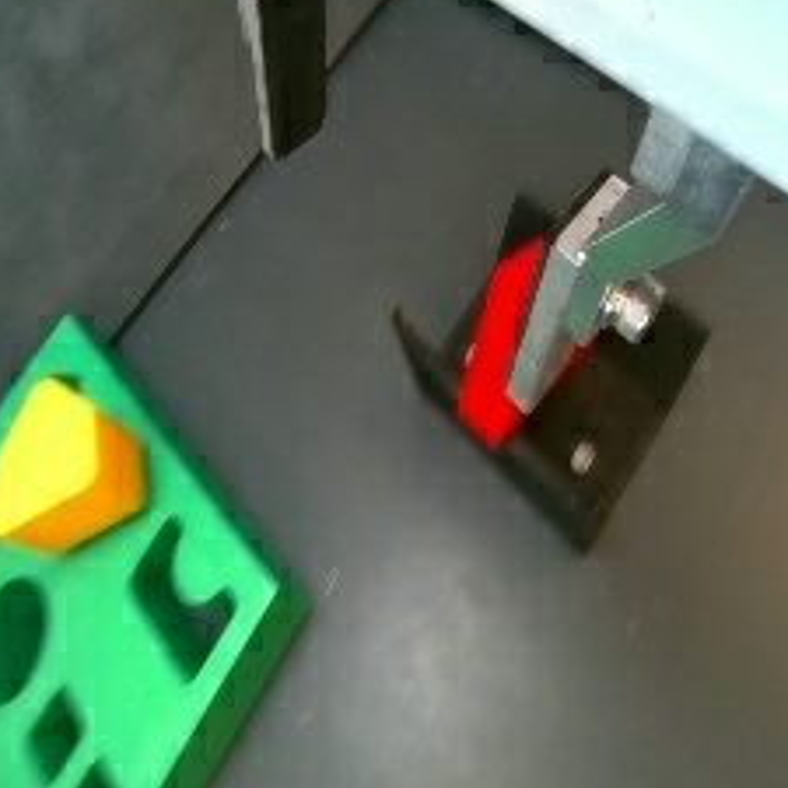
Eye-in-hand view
width of the block near (64, 471)? 7.3 cm.
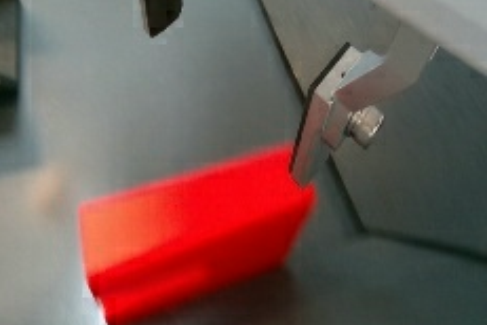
width of the red block near (161, 245)? 5.8 cm.
